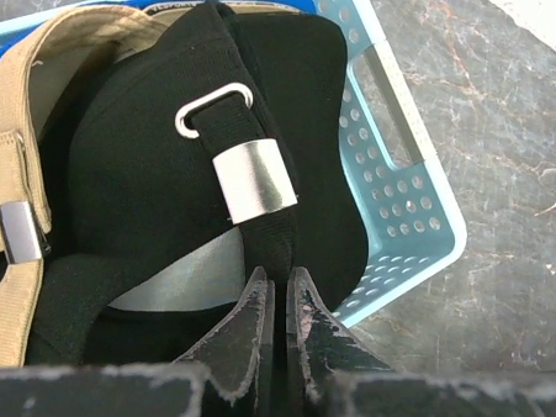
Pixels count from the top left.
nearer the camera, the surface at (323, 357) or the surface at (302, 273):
the surface at (323, 357)
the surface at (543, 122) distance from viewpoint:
46 centimetres
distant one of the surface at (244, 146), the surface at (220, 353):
the surface at (244, 146)
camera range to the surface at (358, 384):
3 centimetres
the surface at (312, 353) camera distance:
8 centimetres
